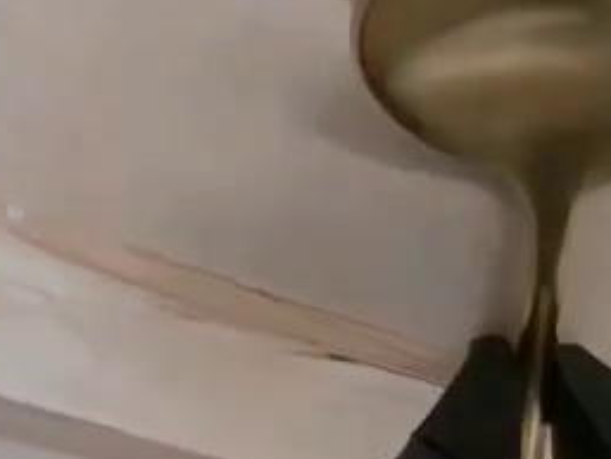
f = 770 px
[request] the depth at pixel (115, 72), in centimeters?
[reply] 8.0 cm or so.
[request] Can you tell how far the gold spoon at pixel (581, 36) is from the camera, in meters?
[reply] About 0.065 m.
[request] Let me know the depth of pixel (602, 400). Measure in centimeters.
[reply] Around 7.8 cm.
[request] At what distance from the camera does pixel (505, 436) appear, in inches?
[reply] It's about 2.8 in away.
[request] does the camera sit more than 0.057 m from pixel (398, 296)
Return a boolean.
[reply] True
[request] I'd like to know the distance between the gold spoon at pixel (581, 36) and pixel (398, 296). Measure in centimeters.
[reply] My estimate is 3.8 cm.
